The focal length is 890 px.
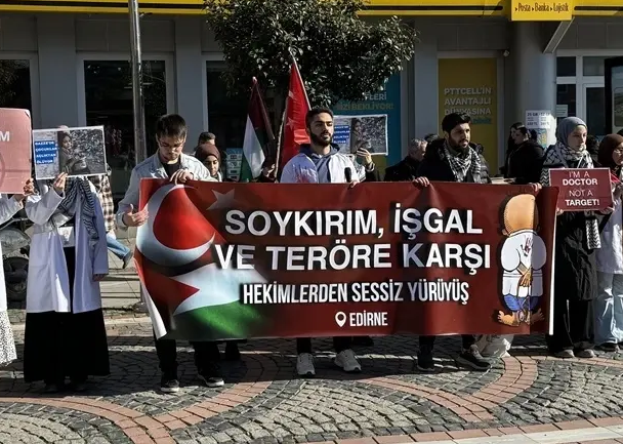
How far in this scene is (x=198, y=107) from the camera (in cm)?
1561

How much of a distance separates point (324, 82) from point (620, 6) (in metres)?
7.68

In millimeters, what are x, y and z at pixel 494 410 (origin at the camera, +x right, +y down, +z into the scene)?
(1206, 1241, 6096)

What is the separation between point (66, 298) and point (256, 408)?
5.19 feet

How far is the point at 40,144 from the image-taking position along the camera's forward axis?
636cm

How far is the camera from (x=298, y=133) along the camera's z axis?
814cm

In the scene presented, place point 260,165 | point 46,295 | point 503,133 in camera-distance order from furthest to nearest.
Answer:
point 503,133
point 260,165
point 46,295

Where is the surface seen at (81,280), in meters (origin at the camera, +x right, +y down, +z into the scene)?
(-1.66, 0.42, 6.43)

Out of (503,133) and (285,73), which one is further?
(503,133)

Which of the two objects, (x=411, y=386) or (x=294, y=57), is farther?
(x=294, y=57)

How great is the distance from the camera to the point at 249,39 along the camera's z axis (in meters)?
11.4

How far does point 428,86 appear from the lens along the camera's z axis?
16.9 meters

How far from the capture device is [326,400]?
6.27 m

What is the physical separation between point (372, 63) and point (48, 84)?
19.2 ft

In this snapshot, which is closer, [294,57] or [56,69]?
[294,57]

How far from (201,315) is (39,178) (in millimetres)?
1528

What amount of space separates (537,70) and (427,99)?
2168 millimetres

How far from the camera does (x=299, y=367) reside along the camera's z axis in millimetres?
6899

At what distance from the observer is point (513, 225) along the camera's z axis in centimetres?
702

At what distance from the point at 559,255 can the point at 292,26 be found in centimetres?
526

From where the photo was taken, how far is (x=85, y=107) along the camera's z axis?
49.8ft

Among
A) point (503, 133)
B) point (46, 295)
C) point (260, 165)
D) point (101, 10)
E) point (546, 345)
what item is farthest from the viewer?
point (503, 133)

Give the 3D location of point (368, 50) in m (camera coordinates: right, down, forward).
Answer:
(0.76, -2.30, 11.90)
